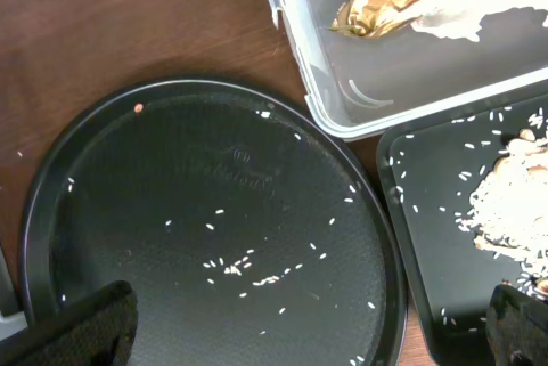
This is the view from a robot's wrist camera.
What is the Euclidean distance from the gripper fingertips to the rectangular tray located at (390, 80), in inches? Approximately 9.0 inches
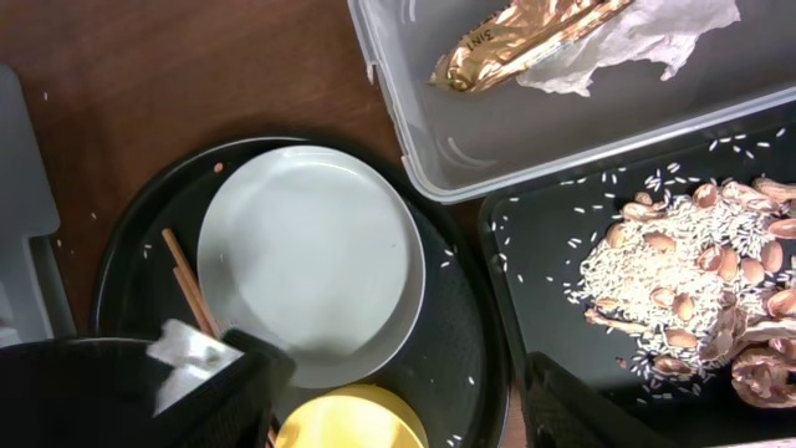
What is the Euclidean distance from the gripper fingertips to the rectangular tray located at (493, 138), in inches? Approximately 9.0 inches
